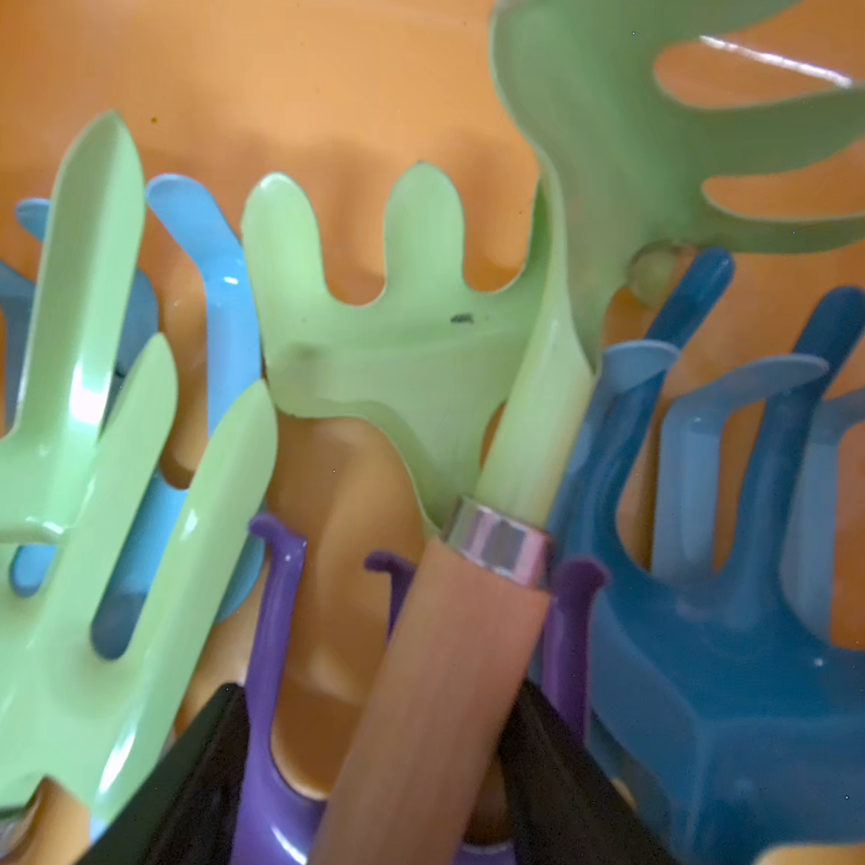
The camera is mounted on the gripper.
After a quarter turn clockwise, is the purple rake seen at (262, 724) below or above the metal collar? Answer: above
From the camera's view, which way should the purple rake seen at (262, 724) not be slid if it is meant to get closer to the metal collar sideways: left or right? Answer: left
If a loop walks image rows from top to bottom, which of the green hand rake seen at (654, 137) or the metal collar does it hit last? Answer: the metal collar
